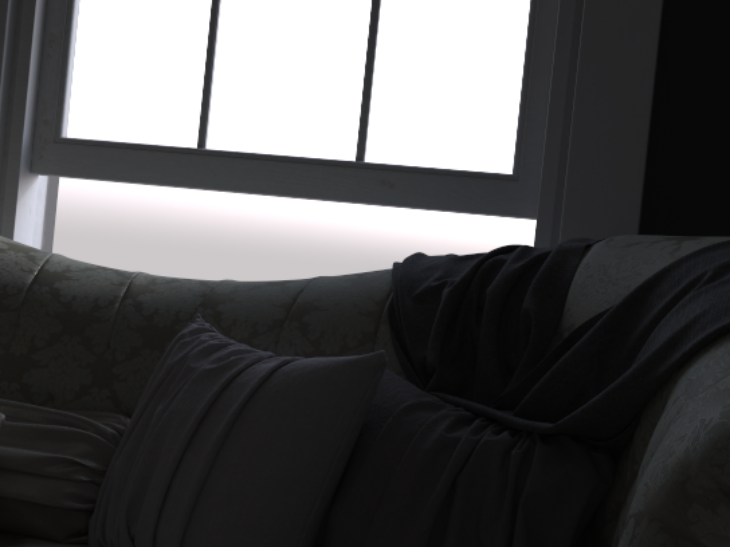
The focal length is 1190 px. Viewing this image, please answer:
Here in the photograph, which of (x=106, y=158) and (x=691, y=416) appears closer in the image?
(x=691, y=416)

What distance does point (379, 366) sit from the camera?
78.3 inches

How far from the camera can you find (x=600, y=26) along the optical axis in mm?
2769

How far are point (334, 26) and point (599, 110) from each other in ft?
2.38

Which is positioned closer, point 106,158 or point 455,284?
point 455,284

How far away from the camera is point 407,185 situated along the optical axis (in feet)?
9.70

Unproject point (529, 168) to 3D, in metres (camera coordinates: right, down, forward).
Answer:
(0.40, -0.26, 2.89)

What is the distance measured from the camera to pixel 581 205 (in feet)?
9.09

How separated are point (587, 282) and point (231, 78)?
1.36 meters

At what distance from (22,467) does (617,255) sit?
1163mm

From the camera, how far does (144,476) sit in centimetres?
205

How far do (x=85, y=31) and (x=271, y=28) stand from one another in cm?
52

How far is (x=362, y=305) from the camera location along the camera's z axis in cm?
237

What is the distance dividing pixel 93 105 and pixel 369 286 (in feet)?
3.85

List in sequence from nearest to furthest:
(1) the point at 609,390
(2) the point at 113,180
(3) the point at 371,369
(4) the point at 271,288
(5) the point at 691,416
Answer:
(5) the point at 691,416
(1) the point at 609,390
(3) the point at 371,369
(4) the point at 271,288
(2) the point at 113,180

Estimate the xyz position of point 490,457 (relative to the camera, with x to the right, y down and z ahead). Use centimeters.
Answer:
(20, 29, 187)

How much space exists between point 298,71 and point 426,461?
1.44 meters

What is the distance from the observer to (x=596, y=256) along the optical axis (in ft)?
6.98

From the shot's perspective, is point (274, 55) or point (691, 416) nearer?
point (691, 416)

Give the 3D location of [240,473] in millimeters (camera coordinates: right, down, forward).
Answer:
(-202, 328, 1945)

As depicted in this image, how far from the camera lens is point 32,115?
3193mm

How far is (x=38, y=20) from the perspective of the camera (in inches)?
125

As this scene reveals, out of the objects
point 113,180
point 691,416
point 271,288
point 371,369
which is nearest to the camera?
point 691,416
